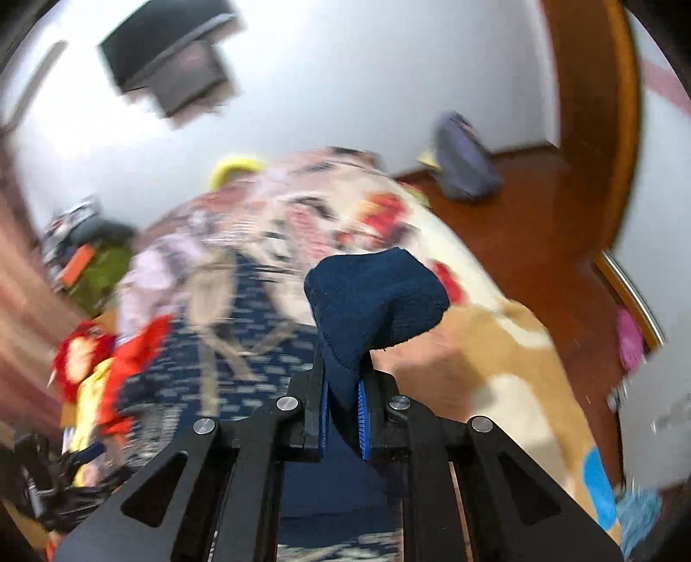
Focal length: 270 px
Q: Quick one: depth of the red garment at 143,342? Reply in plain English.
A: The red garment at 143,342 appears at a camera distance of 44.7 cm.
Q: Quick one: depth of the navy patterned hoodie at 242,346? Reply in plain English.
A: The navy patterned hoodie at 242,346 appears at a camera distance of 35.4 cm.
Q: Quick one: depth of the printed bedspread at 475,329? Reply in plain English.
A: The printed bedspread at 475,329 appears at a camera distance of 27.8 cm.
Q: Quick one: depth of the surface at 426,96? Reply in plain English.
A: The surface at 426,96 appears at a camera distance of 109.9 cm.
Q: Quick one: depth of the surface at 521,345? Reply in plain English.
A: The surface at 521,345 appears at a camera distance of 25.1 cm.
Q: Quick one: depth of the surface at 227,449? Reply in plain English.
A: The surface at 227,449 appears at a camera distance of 6.1 cm.
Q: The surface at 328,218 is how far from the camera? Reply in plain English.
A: Relative to the camera, the surface at 328,218 sits at a depth of 55.3 cm.
